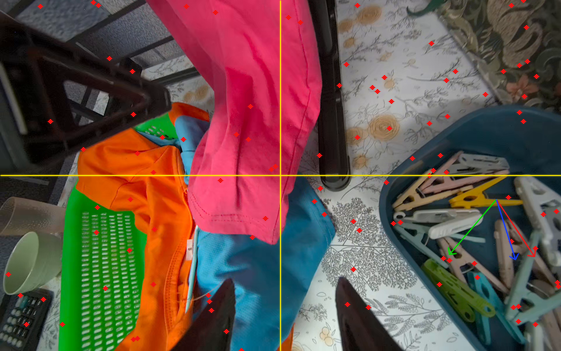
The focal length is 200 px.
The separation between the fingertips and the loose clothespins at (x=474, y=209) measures 23.1 centimeters.
